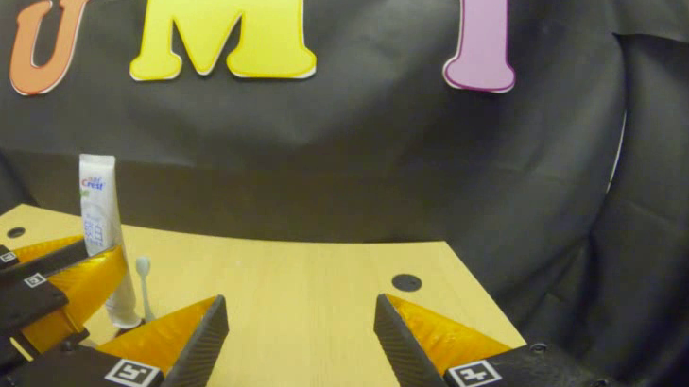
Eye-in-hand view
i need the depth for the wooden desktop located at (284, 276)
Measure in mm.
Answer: 487 millimetres.
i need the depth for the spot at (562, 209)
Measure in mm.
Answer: 562 millimetres.
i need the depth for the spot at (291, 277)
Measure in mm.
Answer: 485 millimetres.
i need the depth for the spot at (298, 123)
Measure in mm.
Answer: 468 millimetres.
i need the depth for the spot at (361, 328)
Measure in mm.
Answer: 388 millimetres.
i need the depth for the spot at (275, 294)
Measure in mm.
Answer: 436 millimetres.
